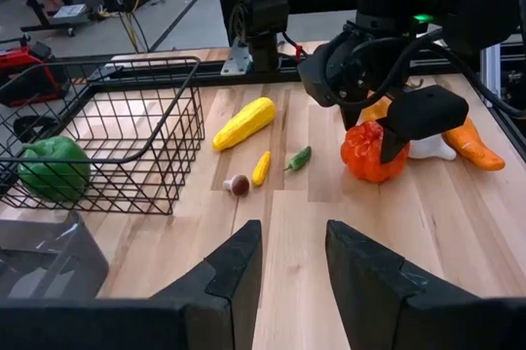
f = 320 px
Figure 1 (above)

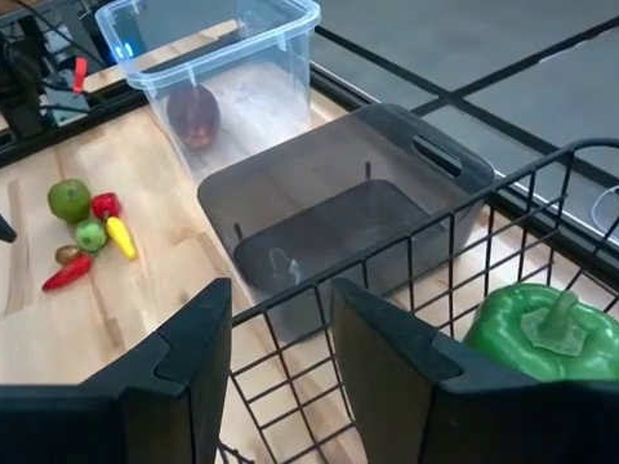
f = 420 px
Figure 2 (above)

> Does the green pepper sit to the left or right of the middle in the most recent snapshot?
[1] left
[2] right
2
